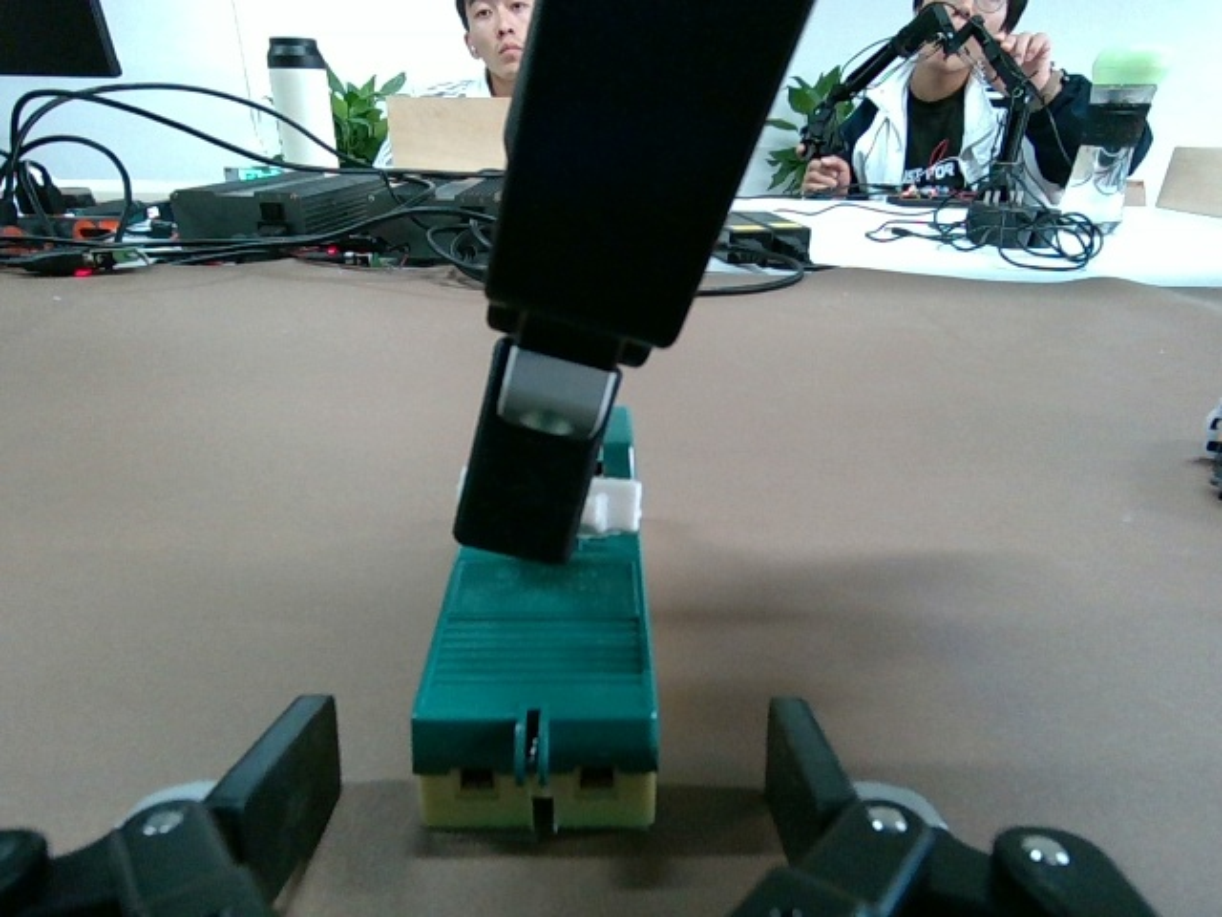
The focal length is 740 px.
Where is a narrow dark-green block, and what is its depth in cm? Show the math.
Pixel: (539, 660)
Edges: (421, 683), (654, 678)
Size in the image = √((654 − 421)² + (683 − 678)²) = 233 px
Actual size ≈ 4.3 cm
Distance = focal length × actual size ÷ size in the image = 740 × 4.3 ÷ 233 = 13.7 cm
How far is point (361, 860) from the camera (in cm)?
13.6
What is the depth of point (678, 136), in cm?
11.1
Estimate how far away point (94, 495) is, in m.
0.259
